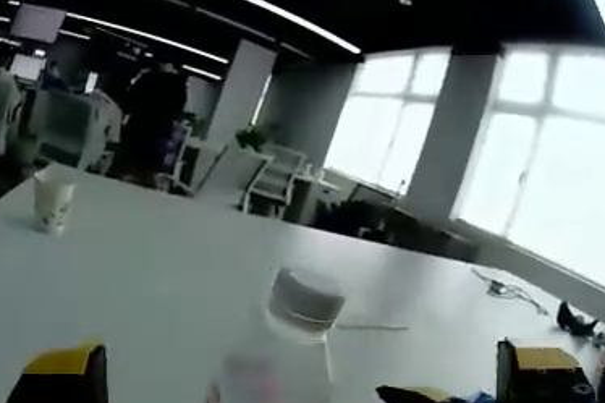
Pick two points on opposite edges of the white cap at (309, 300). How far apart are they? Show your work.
True size ~ 3.0 cm
Edges: (274, 286), (339, 312)
Apparent size = sqrt((339 - 274)**2 + (312 - 286)**2) = 70 px
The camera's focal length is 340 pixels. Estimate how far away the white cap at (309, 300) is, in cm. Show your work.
Depth = focal length * true size / apparent size = 340 * 3.0 / 70 = 14.6 cm
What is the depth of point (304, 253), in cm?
83.4
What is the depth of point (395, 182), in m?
3.61
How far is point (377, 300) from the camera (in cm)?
66.4
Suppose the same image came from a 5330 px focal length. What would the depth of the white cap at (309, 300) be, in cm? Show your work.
Depth = focal length * true size / apparent size = 5330 * 3.0 / 70 = 228.4 cm
